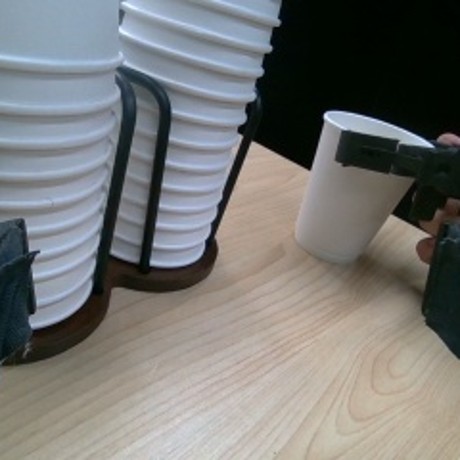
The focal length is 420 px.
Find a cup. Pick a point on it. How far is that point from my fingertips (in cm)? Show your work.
Where the fingertips would meet: at (223, 253), depth ≈ 11.2 cm
Cup: at (344, 192), depth ≈ 31.6 cm
Forward = object depth - fingertip depth = 31.6 - 11.2 = 20.4 cm
Right of the fingertips ≈ 11.1 cm
Down from the fingertips ≈ -3.4 cm
Straight-line distance = √(forward² + right² + down²) = √(20.4² + 11.1² + (-3.4)²) = 23.5 cm
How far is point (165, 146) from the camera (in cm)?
22.2
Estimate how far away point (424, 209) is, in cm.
29.4
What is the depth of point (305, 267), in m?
0.338
